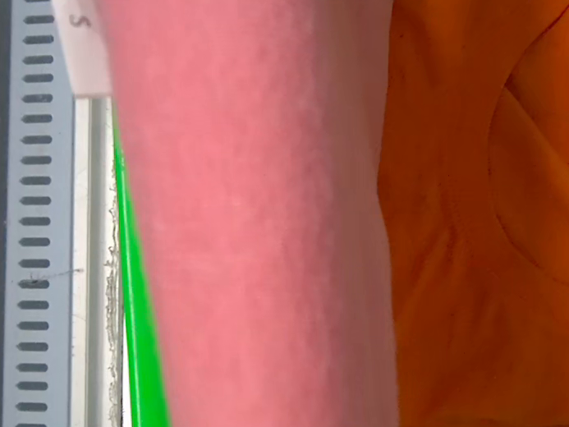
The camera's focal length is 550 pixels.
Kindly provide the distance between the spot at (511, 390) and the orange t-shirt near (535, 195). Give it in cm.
9 cm
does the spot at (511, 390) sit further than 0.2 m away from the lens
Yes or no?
Yes
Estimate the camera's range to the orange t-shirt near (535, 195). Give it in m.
0.25 m
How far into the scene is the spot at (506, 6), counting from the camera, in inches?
10 in
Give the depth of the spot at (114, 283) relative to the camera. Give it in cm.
32 cm
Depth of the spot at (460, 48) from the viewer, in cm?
27 cm
